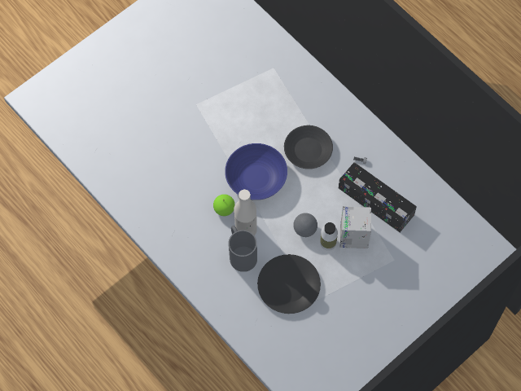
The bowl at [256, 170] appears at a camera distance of 3.44 metres.
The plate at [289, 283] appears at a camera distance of 3.29 metres.
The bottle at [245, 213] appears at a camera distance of 3.21 metres.
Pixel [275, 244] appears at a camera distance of 3.35 metres.
